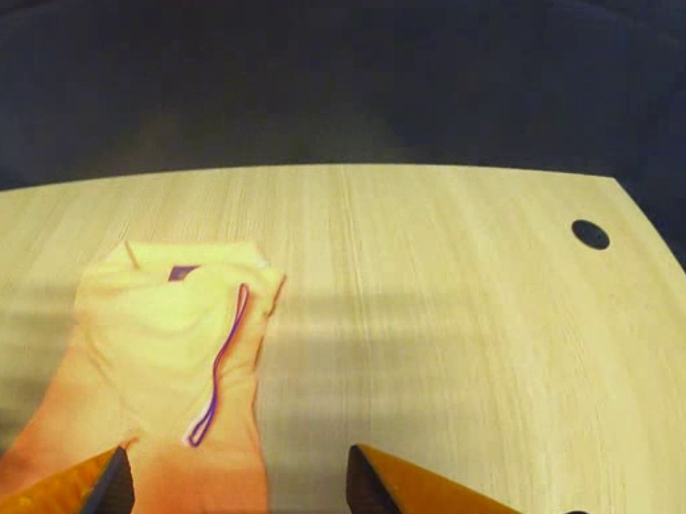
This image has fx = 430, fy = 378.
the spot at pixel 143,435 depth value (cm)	24
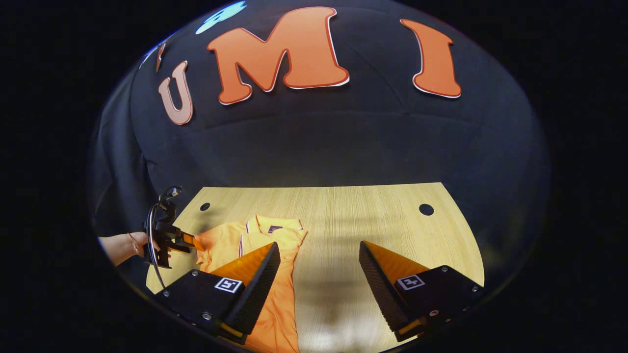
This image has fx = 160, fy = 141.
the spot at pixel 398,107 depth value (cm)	30
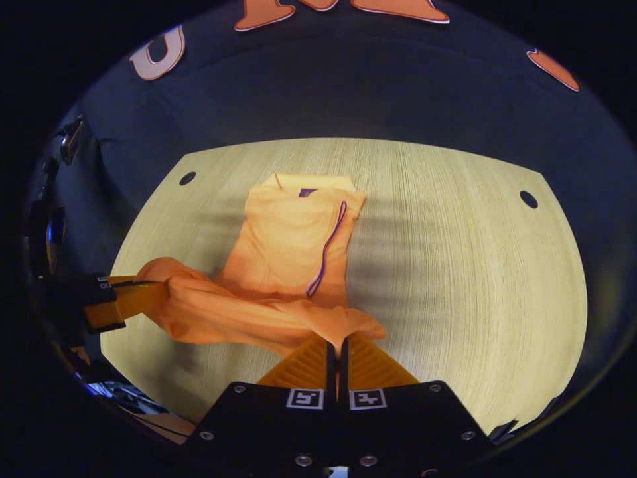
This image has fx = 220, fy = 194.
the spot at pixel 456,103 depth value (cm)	26
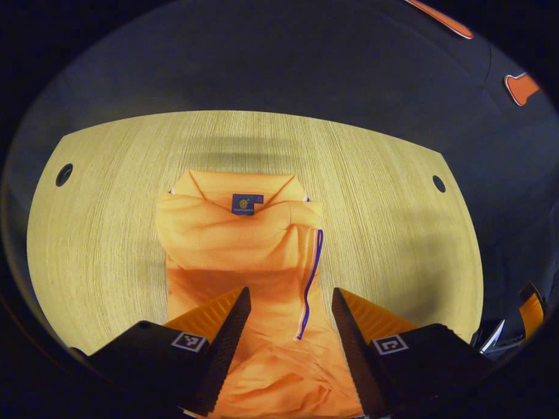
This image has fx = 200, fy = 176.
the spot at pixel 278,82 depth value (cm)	24
